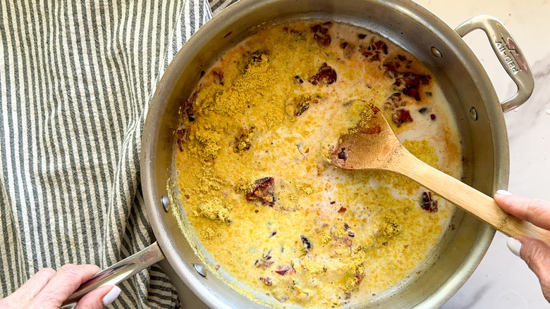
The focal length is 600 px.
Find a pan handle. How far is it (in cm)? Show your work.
Pixel: (504, 56)
Endpoints: (479, 15), (528, 98)
Span in the image = sqrt((528 - 479)^2 + (98 - 15)^2) = 96 px
Physical span ≈ 7.6 cm
Depth = focal length * physical span / span in the image = 600 * 7.6 / 96 = 47.5 cm
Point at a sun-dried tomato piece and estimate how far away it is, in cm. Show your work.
Pixel: (413, 84)
Endpoints: (395, 84), (431, 78)
Span in the image = sqrt((431 - 395)^2 + (84 - 78)^2) = 36 px
Physical span ≈ 3.4 cm
Depth = focal length * physical span / span in the image = 600 * 3.4 / 36 = 56.7 cm
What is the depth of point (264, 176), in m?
0.56
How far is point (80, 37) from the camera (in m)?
0.55
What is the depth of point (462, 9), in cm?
56.5
